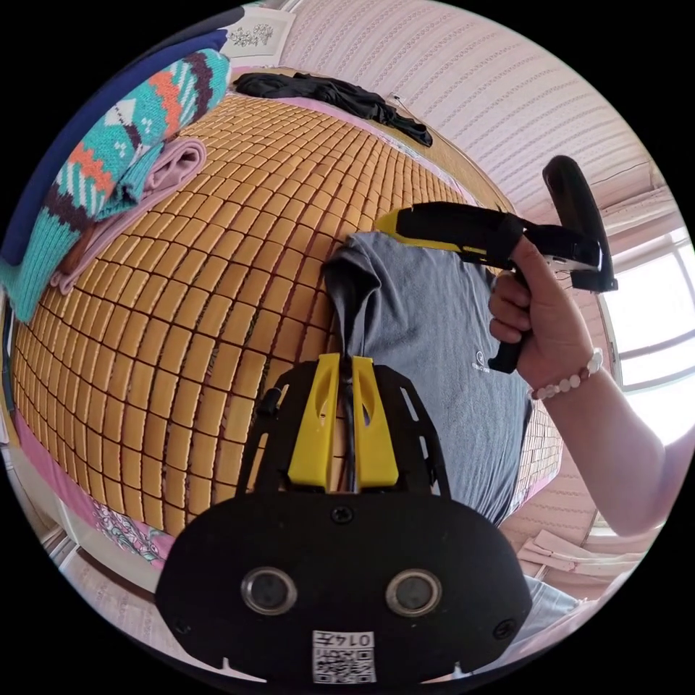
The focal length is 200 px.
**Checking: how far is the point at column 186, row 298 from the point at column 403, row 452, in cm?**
23.6 cm

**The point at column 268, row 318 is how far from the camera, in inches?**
8.0 in

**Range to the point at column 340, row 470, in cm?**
21.4 cm

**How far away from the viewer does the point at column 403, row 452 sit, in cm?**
6.9 cm

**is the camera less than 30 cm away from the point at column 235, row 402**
yes

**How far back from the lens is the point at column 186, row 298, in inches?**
6.6 in

